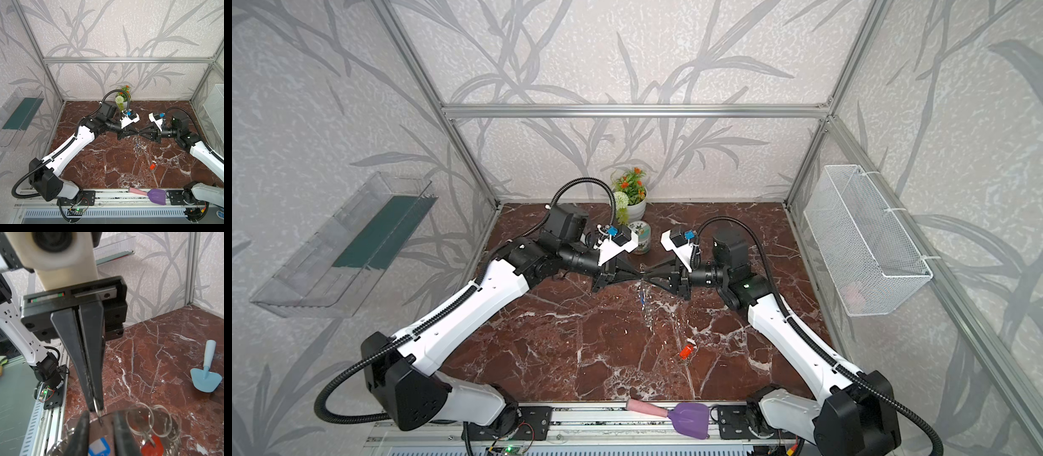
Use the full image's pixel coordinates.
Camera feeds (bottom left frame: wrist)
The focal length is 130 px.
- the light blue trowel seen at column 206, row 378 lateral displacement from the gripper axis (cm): 32.1 right
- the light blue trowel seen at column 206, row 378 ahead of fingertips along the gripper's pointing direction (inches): 9.1
